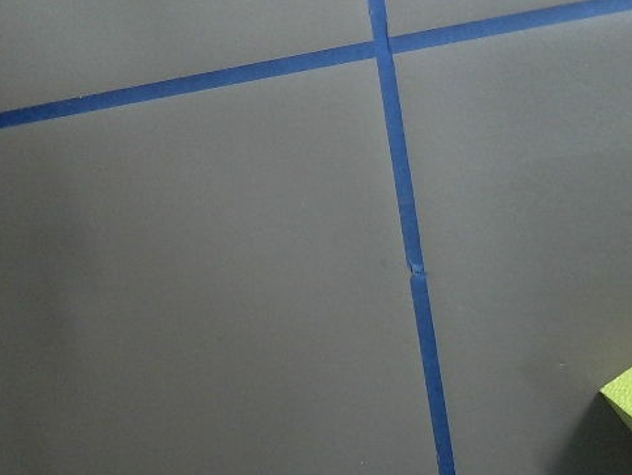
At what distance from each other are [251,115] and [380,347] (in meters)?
0.162

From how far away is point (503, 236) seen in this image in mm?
361

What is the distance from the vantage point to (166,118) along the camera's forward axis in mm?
381

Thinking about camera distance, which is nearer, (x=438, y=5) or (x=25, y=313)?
(x=438, y=5)

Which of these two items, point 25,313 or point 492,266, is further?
point 25,313

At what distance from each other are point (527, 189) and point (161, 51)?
9.29 inches

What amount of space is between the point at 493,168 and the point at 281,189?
0.127 metres

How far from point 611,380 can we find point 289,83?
0.862 ft

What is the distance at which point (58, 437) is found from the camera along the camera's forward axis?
39.4cm

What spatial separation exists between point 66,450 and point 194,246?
160 millimetres

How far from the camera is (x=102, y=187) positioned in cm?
38.7

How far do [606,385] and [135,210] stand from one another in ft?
1.007

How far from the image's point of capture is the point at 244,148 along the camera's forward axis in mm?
377

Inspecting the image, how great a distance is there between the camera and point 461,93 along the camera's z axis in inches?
14.25

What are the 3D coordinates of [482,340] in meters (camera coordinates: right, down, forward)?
(0.101, 0.063, 0.364)

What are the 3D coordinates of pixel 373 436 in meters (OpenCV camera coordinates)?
(0.036, 0.124, 0.372)

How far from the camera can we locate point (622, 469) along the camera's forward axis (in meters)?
0.356

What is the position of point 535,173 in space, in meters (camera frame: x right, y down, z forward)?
(0.129, -0.038, 0.358)

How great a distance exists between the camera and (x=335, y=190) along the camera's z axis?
0.371 meters

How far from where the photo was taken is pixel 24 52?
39.0 cm

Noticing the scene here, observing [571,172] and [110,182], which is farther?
[110,182]
